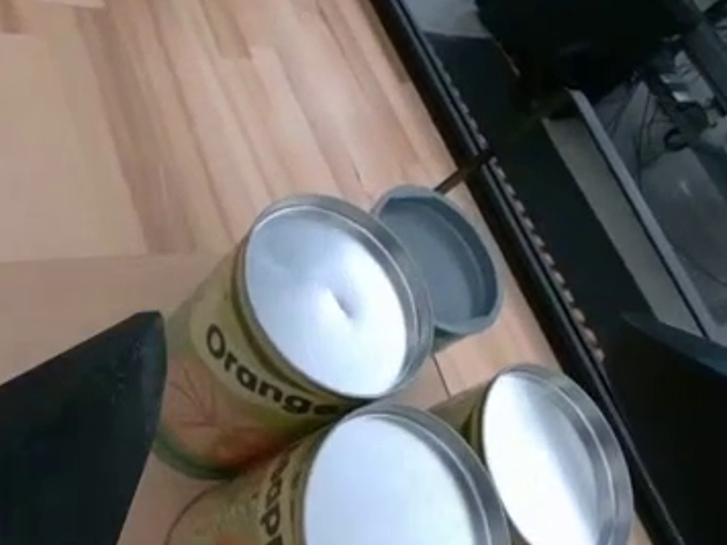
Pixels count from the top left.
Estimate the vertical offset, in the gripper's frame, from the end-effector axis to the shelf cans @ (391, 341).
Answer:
53 mm down
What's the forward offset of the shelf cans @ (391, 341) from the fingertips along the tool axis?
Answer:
88 mm
